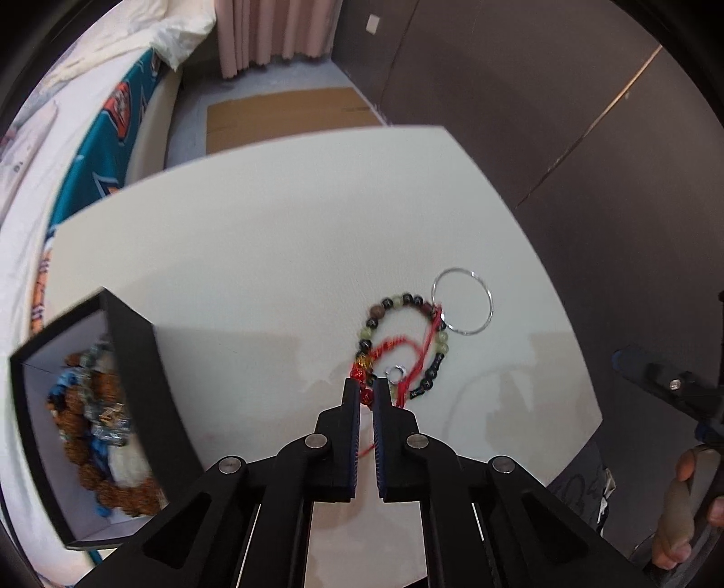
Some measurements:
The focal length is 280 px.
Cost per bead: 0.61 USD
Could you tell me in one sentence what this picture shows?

A black gripper reaches over a white table toward a small group of bracelets, with an open box of beaded jewellery to the left.

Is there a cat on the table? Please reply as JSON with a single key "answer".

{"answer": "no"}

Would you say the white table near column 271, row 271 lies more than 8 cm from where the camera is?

Yes.

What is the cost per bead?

0.61 USD

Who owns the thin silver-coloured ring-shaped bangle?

Can't tell from the photo.

